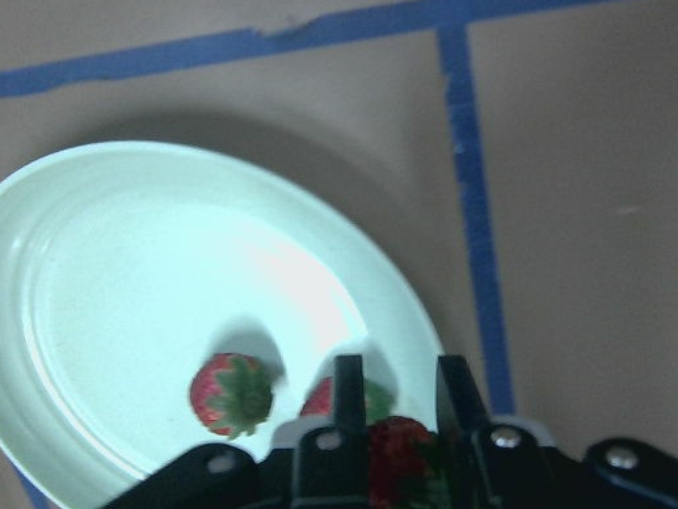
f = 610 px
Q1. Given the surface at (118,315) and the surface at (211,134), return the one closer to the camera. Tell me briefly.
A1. The surface at (211,134) sits closer.

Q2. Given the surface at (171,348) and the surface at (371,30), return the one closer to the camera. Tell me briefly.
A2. The surface at (371,30) sits closer.

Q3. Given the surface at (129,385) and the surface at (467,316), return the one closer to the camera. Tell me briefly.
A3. The surface at (467,316) sits closer.

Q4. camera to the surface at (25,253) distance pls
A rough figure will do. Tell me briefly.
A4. Its depth is about 0.24 m.

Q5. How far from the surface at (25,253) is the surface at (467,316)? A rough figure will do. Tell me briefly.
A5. My estimate is 0.17 m.

